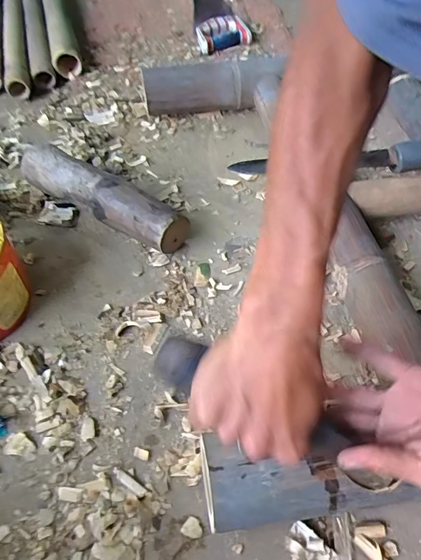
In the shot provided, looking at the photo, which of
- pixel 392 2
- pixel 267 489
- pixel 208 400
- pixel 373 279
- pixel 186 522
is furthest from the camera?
pixel 373 279

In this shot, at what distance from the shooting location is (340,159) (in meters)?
0.254

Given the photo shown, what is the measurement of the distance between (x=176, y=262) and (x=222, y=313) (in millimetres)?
95

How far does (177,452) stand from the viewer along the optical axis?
41.2 centimetres

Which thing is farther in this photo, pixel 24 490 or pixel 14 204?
pixel 14 204

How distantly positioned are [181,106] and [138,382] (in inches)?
19.22

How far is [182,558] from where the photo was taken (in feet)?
1.185

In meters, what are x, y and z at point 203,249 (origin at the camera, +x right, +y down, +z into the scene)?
(-0.009, -0.041, 0.568)

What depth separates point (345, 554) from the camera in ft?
1.185

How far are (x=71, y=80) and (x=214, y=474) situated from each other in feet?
2.610

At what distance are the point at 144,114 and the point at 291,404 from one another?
2.070 feet

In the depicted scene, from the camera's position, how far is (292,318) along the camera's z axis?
255mm

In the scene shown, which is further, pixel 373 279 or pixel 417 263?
pixel 417 263

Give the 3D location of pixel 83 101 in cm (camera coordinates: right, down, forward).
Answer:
(-23.0, -32.5, 76.8)

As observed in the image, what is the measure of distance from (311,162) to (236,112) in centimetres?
54.0

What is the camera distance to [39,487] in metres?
0.391

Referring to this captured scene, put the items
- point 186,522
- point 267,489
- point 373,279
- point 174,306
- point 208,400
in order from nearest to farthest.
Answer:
point 208,400, point 267,489, point 186,522, point 373,279, point 174,306

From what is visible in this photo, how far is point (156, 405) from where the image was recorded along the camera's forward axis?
0.442 metres

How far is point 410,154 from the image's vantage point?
54.6 cm

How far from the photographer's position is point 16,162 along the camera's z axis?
0.680m

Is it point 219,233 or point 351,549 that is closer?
point 351,549

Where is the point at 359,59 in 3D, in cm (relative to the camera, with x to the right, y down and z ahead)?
(8.5, -12.7, 24.2)

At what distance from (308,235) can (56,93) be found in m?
0.745
